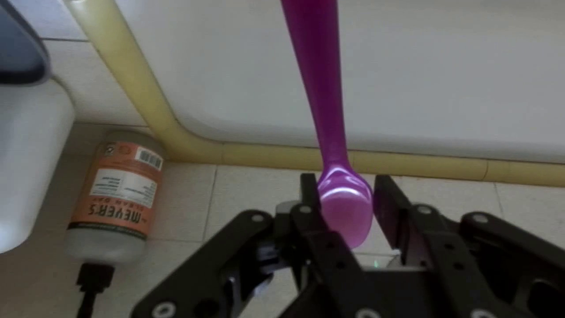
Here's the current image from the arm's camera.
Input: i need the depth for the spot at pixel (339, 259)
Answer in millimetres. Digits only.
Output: 91
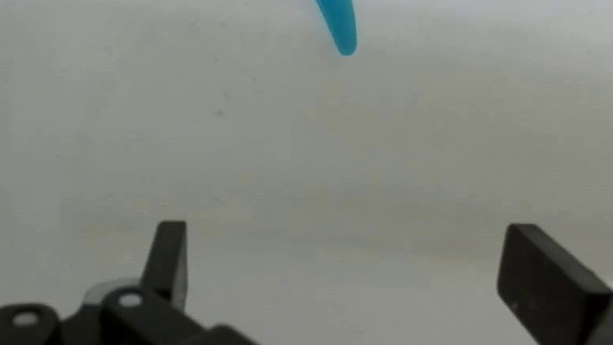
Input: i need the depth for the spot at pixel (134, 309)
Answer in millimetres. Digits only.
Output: 108
